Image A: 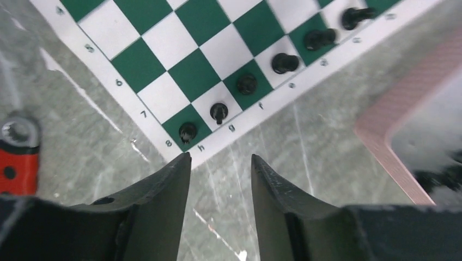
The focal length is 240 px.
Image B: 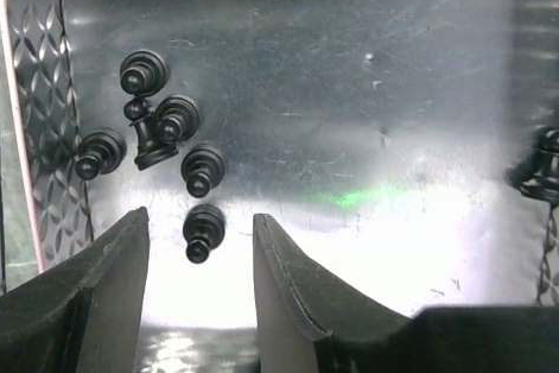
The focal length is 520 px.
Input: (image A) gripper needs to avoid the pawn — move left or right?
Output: Left.
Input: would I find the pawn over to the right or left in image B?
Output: Right.
